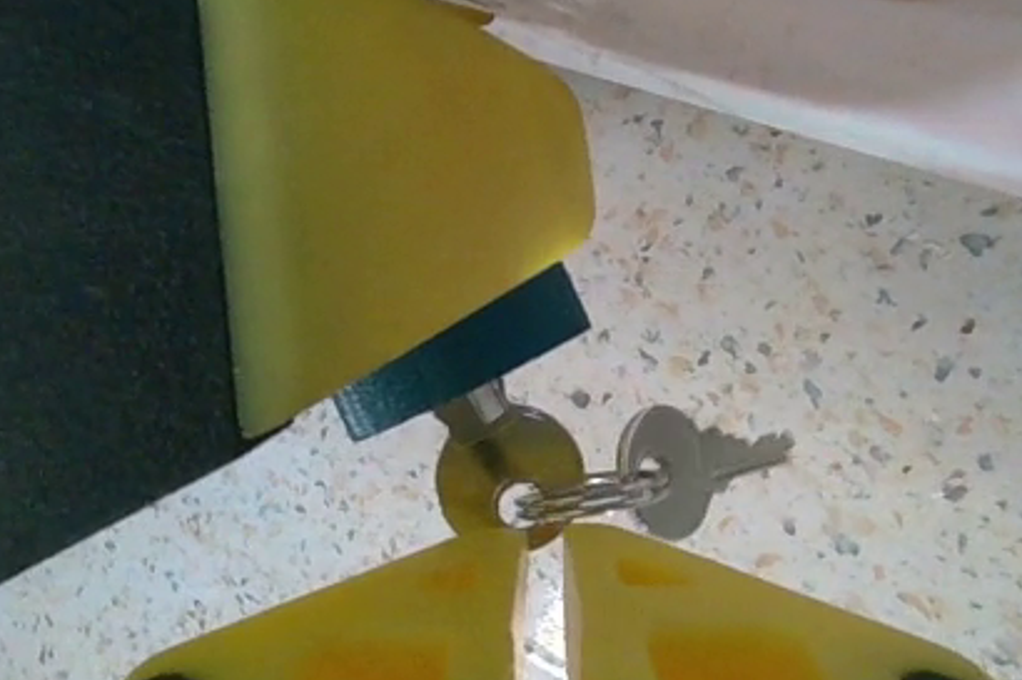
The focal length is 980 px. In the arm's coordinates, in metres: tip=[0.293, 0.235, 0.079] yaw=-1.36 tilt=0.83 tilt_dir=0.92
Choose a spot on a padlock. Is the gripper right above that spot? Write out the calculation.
Padlock: pixel (467, 354)
Where the gripper would land: (803, 482)
Error right in the picture ≈ -0.002 m
Error up in the picture ≈ 0.021 m
Picture right, in the arm's axes = (cos(yaw), sin(yaw)) = (cos(-1.36), sin(-1.36)) = (0.209, -0.978)
Picture up, in the arm's axes = (-sin(yaw), cos(yaw)) = (0.978, 0.209)
Move = error right × picture right + error up × picture up = -0.002 × (0.209, -0.978) + 0.021 × (0.978, 0.209) = (0.020, 0.006) m
Target = tip + move = (0.293, 0.235) + (0.020, 0.006) = (0.313, 0.241) m
Distance to move = √(0.020² + 0.006²) = 0.021 m
Lined up (within 0.02 m)? 0.021 ≥ 0.02, so no
